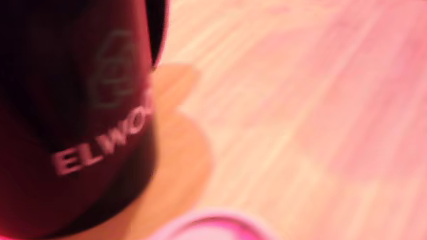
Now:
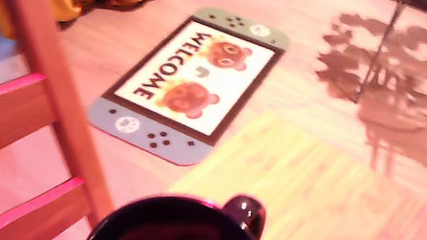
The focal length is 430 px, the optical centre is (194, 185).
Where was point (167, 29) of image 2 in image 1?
hidden
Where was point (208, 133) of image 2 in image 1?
hidden
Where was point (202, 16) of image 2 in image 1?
hidden
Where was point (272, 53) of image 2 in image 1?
hidden
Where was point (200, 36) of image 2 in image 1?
hidden
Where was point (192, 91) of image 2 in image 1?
hidden
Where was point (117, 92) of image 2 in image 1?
hidden
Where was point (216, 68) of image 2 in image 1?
hidden
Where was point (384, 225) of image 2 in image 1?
[338, 15]
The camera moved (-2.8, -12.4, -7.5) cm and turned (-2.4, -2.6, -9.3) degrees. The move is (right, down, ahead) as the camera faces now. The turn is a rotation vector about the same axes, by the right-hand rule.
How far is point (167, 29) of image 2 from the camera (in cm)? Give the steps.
Same point in image 1: hidden, so can't triangulate
Depth ≈ 184.4 cm
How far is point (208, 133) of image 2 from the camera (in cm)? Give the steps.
Same point in image 1: hidden, so can't triangulate
Depth ≈ 142.5 cm
